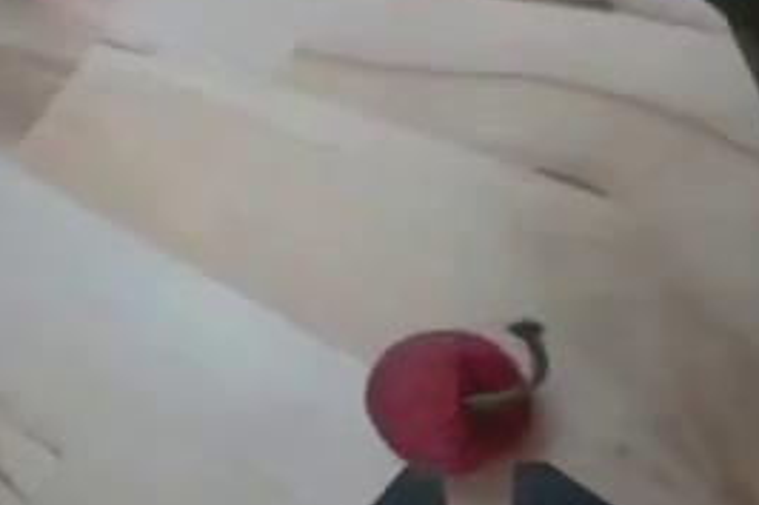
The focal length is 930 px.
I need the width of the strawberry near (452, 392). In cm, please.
My estimate is 2.4cm.
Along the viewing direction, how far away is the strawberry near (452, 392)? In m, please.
0.134m.
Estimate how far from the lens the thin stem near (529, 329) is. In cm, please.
The depth is 14.7cm.
